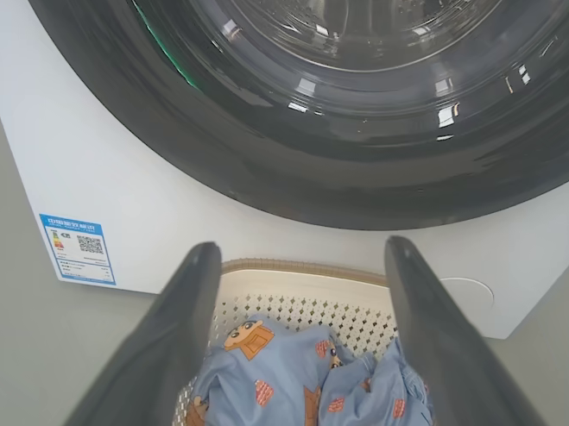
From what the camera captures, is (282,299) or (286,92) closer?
(286,92)

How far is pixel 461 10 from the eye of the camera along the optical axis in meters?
0.322

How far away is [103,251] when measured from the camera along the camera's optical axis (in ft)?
1.654

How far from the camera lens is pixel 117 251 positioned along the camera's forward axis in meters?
0.502

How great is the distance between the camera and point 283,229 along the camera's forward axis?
1.490ft

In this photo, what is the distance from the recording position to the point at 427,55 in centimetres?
34.5

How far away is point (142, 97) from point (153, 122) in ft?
0.070

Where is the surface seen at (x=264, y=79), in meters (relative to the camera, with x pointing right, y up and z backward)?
(-0.015, 0.109, -0.347)

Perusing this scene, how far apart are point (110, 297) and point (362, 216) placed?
366mm

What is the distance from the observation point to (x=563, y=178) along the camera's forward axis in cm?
32.2

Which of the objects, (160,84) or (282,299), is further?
(282,299)

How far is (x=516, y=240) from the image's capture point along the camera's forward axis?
1.428 feet

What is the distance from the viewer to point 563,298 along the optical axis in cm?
65.4

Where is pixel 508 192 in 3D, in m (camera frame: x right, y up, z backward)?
(0.186, 0.017, -0.338)

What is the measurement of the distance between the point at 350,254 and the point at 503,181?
0.611ft

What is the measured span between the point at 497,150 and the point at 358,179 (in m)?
0.114

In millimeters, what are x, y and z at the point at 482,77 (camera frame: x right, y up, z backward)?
(158, 108, -324)

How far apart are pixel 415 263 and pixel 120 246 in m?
0.458

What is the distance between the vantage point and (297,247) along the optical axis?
469 mm

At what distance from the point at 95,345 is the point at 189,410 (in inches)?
6.22

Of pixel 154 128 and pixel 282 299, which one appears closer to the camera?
pixel 154 128
